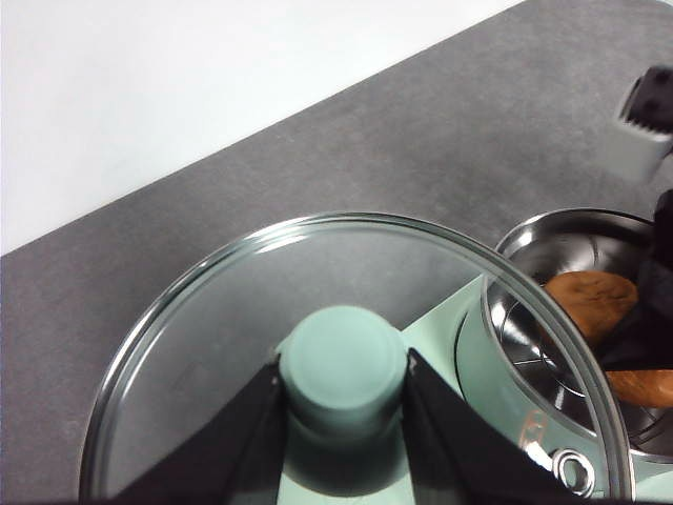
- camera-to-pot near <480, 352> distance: 0.297 metres
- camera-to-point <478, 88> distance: 0.619 metres
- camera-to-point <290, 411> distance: 0.106 metres
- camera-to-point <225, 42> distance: 0.468 metres
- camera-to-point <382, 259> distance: 0.440 metres
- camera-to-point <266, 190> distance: 0.514 metres
